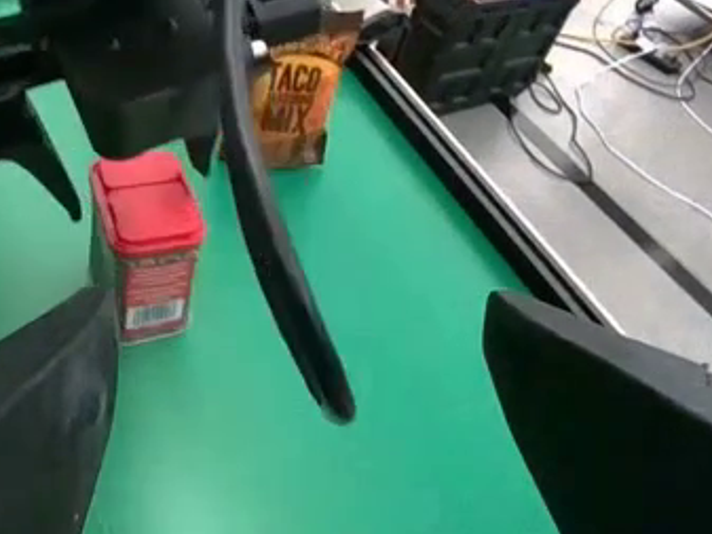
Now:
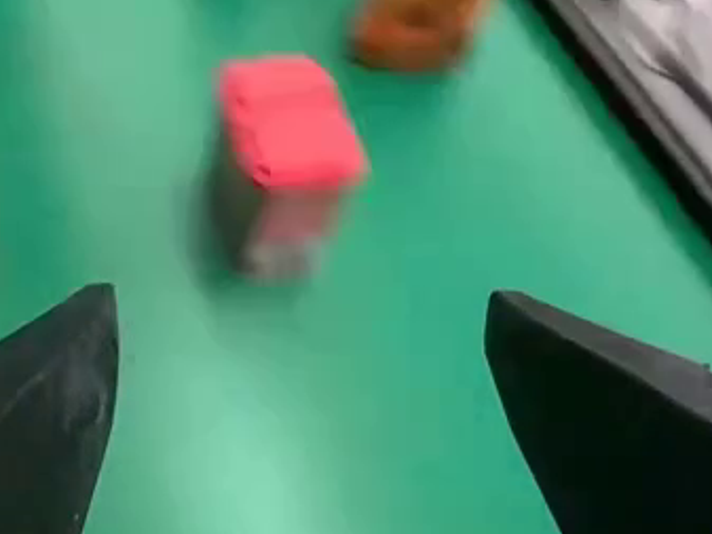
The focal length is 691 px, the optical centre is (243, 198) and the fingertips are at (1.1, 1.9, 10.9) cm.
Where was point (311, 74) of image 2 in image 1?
[167, 166]
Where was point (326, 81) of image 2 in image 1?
[180, 170]
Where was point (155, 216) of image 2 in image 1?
[42, 296]
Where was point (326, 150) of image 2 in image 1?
[178, 224]
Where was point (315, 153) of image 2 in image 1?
[169, 226]
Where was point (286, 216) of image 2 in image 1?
[148, 282]
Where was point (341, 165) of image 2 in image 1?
[191, 235]
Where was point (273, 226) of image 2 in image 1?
[139, 292]
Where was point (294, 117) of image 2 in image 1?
[151, 199]
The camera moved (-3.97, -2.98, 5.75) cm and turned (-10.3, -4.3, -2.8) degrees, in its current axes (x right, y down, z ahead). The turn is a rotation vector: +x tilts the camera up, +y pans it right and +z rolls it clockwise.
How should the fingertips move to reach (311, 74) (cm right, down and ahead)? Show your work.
In image 1: (167, 166)
Lens distortion: small
Corrected for the turn = (167, 166) rotated by (10.3, 4.3, 2.8) degrees = (223, 37)
Shift in x = 223 - 311 = -88 px
Pixels from centre = 223 - 243 = -20 px
Depth = (focal length * move right - pixels from centre * move ahead) / shift = (691 * (-3.97) - (-20) * 5.75) / (-88) = (-2743.27 - (-115)) / (-88) = -2628.27 / (-88) = 29.9 cm
Right of the camera = (x - centre x) * depth / focal length = (311 - 243) * 29.9 / 691 = 2.9 cm
Down from the camera = (y - centre y) * depth / focal length = (74 - 198) * 29.9 / 691 = -5.4 cm
From the fingertips = (right, down, depth) - fingertips = (2.9, -5.4, 29.9) - (1.1, 1.9, 10.9) = (1.8, -7.3, 19.0) cm
Between the fingers? no
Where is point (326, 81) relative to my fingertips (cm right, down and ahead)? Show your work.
In image 1: (180, 170)
Lens distortion: small
Corrected for the turn = (180, 170) rotated by (10.3, 4.3, 2.8) degrees = (236, 42)
Shift in x = 236 - 326 = -90 px
Pixels from centre = 236 - 243 = -7 px
Depth = (focal length * move right - pixels from centre * move ahead) / shift = (691 * (-3.97) - (-7) * 5.75) / (-90) = (-2743.27 - (-40.25)) / (-90) = -2703.02 / (-90) = 30.0 cm
Right of the camera = (x - centre x) * depth / focal length = (326 - 243) * 30.0 / 691 = 3.6 cm
Down from the camera = (y - centre y) * depth / focal length = (81 - 198) * 30.0 / 691 = -5.1 cm
From the fingertips = (right, down, depth) - fingertips = (3.6, -5.1, 30.0) - (1.1, 1.9, 10.9) = (2.5, -7.0, 19.1) cm
Between the fingers? no
